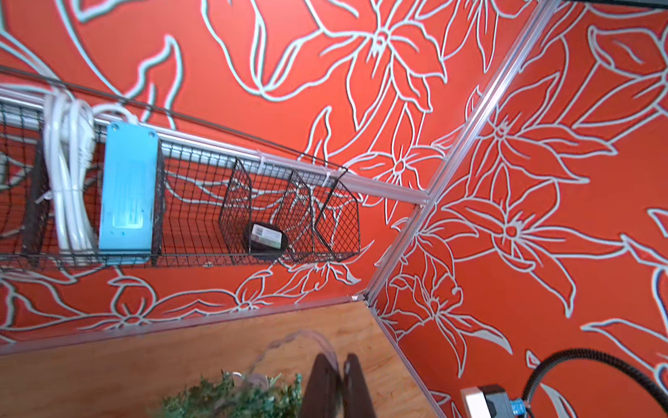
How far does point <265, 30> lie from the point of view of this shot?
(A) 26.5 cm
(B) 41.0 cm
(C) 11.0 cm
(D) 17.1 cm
(B)
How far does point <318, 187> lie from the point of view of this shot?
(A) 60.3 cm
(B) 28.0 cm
(A)
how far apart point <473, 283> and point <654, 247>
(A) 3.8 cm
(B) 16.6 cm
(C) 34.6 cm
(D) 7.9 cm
(C)
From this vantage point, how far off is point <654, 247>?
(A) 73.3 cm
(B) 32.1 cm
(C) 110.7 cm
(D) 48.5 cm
(D)
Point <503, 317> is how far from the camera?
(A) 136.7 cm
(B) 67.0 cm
(B)
